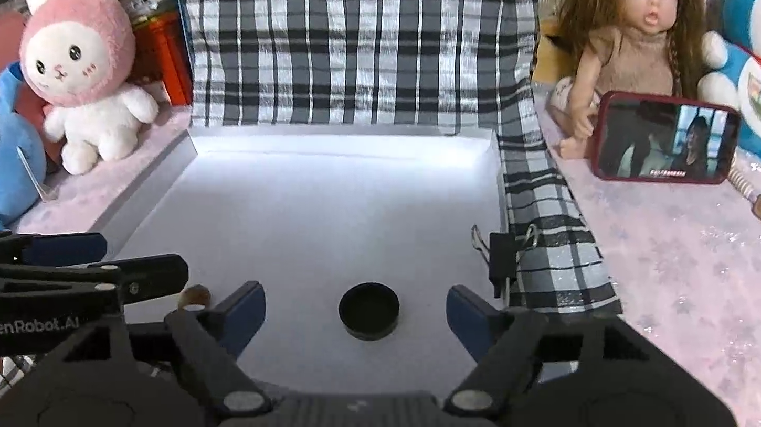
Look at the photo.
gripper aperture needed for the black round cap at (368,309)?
To grasp the black round cap at (368,309), the gripper must open about 3.4cm.
